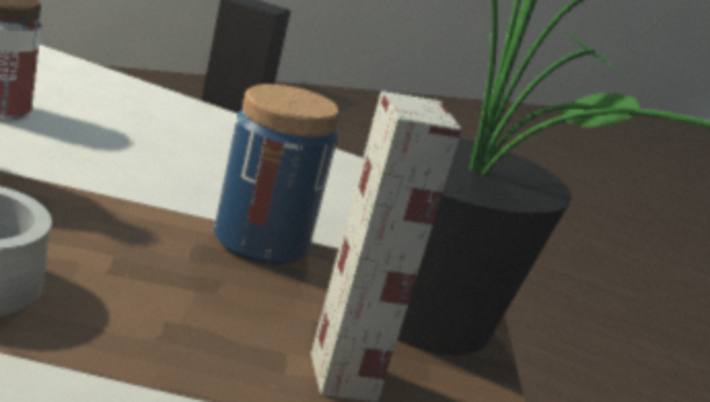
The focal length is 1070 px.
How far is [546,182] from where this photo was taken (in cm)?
75.0

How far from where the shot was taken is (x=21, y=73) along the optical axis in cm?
93.2

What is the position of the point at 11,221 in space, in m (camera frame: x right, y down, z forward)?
(-0.230, 0.013, 0.695)

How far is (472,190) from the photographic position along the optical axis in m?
0.700

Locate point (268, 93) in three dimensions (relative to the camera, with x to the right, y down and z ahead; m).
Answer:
(-0.064, -0.079, 0.790)

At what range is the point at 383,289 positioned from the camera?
62.8 centimetres

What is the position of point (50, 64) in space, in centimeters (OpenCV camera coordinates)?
(-32.5, -14.7, 112.3)

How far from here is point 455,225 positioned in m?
0.687

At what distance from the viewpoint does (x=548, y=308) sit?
2.804 metres

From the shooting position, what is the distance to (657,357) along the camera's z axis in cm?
269.2

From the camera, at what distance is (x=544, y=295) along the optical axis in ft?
9.416

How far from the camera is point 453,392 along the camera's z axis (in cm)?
69.6
